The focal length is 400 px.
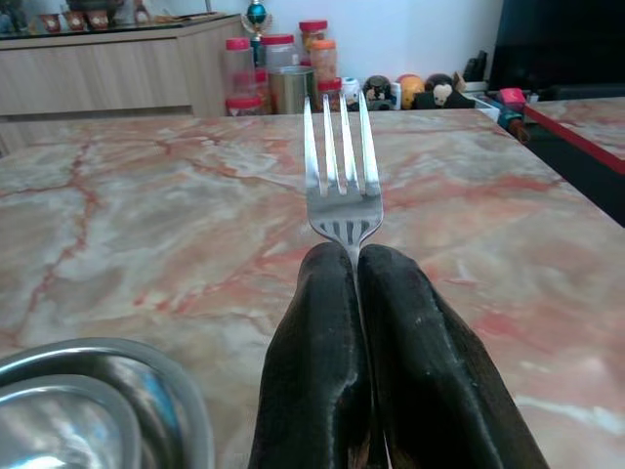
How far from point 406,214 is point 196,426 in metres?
0.310

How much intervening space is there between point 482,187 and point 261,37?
110.8 cm

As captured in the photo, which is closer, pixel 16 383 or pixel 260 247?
pixel 16 383

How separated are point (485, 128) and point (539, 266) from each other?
15.94 inches

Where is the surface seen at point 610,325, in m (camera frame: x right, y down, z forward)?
(0.210, 0.064, 0.275)

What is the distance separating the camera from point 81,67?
3.024 ft

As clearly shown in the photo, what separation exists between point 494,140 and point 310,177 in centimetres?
57.7

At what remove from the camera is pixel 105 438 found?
0.622ft

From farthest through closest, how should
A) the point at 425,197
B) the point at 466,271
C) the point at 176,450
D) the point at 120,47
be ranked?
the point at 120,47 > the point at 425,197 > the point at 466,271 > the point at 176,450

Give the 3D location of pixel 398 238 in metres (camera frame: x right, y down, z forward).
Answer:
(0.086, 0.004, 0.384)

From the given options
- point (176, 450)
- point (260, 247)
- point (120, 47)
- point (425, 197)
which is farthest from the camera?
point (120, 47)

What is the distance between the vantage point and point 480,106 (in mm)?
1121

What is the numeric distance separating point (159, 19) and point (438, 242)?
1.108 meters

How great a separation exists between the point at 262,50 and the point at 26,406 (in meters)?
1.334

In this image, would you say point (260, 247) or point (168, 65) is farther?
point (168, 65)

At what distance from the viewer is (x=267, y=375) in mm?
64

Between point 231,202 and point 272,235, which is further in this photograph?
point 231,202

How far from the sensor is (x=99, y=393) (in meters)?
0.201

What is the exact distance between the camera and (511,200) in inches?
17.32

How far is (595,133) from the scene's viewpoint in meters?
0.617

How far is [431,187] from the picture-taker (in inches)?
18.94

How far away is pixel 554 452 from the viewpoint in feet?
0.666

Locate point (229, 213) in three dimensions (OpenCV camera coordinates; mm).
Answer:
(-93, -24, 451)
